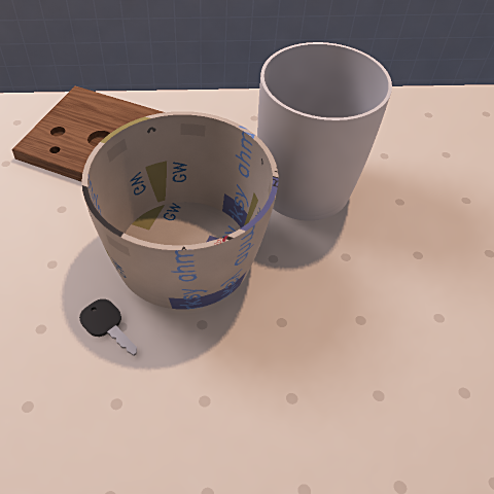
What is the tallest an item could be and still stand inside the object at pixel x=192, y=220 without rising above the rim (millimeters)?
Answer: approx. 84 mm
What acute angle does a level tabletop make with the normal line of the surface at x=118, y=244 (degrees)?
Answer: approx. 4°
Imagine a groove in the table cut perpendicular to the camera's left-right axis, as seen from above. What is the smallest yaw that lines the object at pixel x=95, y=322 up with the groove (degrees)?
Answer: approx. 50°
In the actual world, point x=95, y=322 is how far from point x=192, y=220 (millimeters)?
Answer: approx. 120 mm
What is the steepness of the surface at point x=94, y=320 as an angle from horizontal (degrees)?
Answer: approx. 0°
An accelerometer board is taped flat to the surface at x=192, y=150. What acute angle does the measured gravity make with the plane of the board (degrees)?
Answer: approx. 7°
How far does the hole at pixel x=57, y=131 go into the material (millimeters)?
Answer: approx. 6 mm
